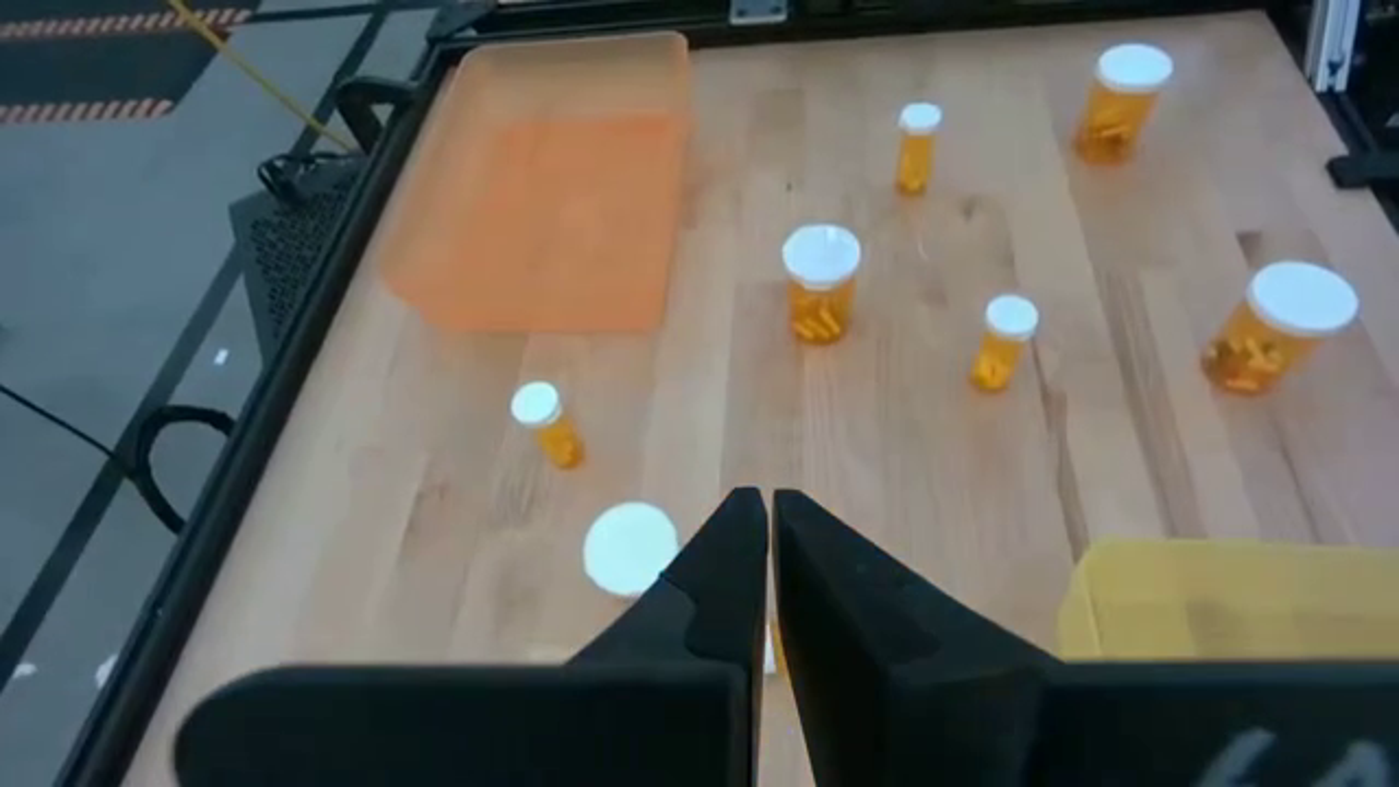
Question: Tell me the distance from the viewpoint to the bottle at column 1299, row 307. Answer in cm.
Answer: About 35.0 centimeters

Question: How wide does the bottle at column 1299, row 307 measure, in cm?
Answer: About 4.6 centimeters

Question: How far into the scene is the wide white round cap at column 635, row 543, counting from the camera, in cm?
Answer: About 32.7 centimeters

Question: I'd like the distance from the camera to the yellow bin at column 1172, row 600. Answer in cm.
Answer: About 34.2 centimeters

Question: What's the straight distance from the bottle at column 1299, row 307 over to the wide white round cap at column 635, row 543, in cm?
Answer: About 34.9 centimeters

